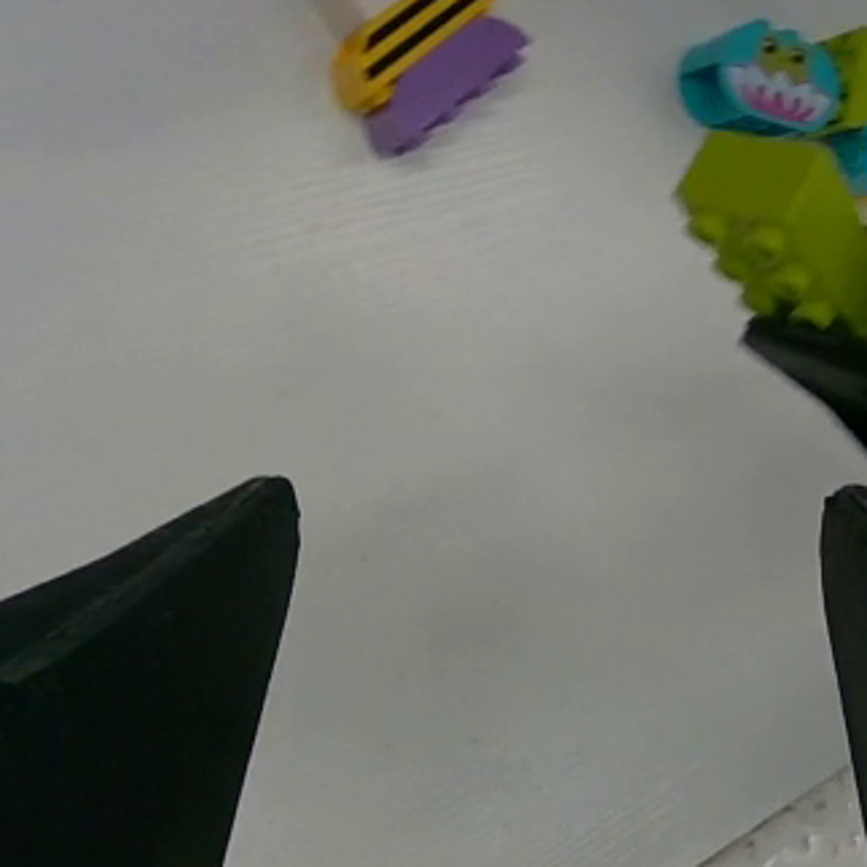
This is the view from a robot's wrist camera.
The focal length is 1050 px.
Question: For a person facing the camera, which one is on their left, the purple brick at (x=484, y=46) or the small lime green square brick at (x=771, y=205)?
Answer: The small lime green square brick

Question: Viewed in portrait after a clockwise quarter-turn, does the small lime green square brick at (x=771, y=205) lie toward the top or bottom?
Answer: Bottom

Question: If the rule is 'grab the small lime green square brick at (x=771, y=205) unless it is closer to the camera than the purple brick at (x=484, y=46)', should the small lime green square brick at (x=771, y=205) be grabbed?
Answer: No

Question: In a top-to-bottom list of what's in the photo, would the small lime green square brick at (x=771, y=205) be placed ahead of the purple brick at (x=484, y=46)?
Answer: No

